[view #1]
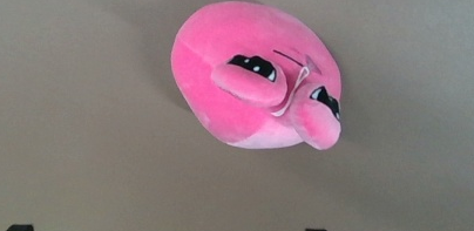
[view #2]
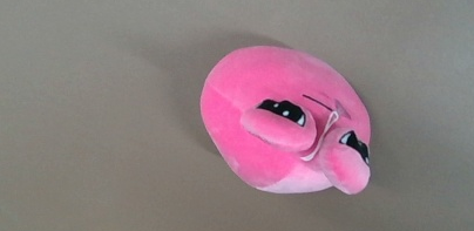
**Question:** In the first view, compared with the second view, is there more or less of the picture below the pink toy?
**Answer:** More.

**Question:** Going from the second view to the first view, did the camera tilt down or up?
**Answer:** Down.

